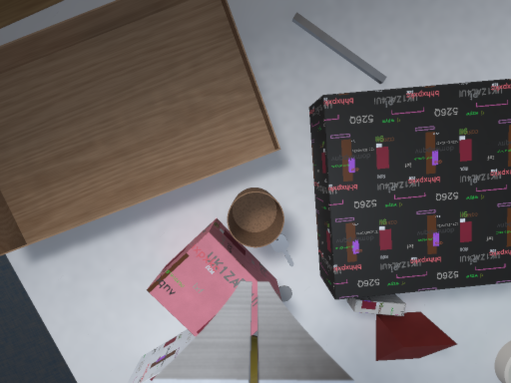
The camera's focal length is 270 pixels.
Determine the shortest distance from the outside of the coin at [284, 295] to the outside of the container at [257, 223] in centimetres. 9.0
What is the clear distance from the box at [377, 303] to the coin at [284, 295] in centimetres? 8.3
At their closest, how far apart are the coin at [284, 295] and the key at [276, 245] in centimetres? 3.1
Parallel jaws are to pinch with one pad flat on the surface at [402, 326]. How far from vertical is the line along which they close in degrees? 90
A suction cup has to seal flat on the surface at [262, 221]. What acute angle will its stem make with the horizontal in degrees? 90
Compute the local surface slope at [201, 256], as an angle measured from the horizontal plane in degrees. 0
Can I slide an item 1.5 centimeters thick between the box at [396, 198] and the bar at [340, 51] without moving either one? Yes
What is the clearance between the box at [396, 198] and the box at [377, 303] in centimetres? 2.6
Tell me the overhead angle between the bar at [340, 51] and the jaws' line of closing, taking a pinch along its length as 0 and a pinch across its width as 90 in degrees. 33
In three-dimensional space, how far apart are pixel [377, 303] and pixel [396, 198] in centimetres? 15.9
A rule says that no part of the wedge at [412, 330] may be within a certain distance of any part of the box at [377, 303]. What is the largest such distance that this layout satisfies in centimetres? 1.3
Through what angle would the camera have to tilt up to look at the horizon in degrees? 83
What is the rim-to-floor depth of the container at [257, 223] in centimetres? 5.9
